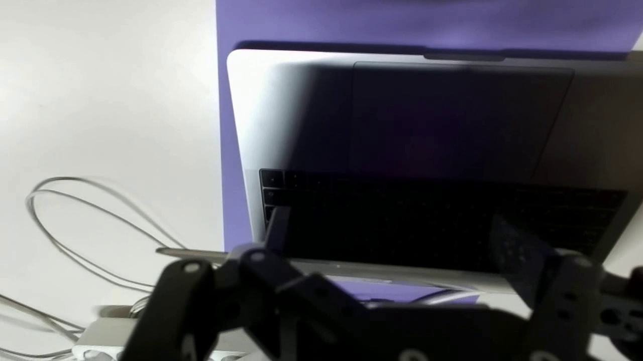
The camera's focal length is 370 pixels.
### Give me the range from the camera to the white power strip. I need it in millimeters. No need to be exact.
About 421 mm

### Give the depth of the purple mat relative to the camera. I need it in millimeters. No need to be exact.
About 225 mm

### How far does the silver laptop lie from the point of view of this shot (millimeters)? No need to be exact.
About 292 mm

